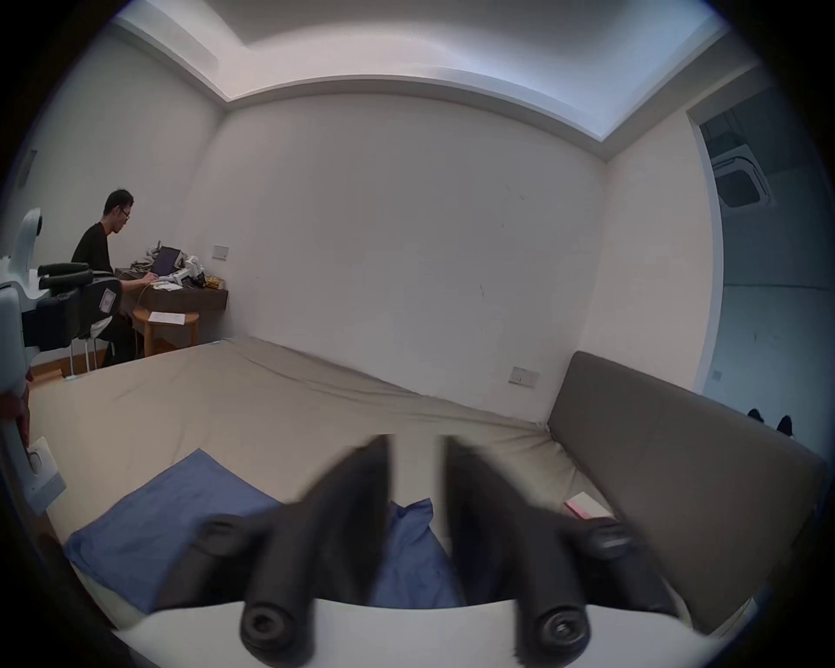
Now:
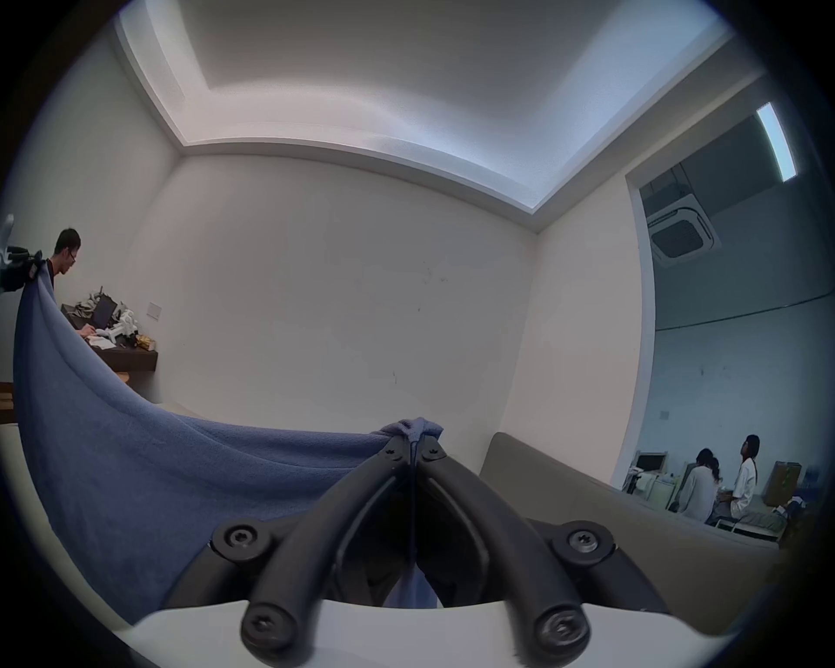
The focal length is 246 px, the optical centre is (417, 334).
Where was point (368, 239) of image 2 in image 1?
[445, 159]
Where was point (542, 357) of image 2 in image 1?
[620, 276]
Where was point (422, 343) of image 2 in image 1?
[506, 258]
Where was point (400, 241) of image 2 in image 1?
[477, 161]
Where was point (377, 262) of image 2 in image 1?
[456, 180]
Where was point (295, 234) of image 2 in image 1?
[369, 158]
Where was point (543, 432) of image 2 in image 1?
[625, 347]
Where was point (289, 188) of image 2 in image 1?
[354, 119]
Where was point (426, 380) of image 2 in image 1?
[511, 294]
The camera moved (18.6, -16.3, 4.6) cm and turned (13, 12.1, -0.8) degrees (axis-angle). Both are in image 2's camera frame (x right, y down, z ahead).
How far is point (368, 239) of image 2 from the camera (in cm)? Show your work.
Same point in image 1: (445, 159)
Lens distortion: too large to triangulate
Depth ≈ 137.4 cm
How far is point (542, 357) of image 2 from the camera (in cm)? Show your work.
Same point in image 1: (620, 276)
Lens distortion: too large to triangulate
Depth ≈ 120.1 cm
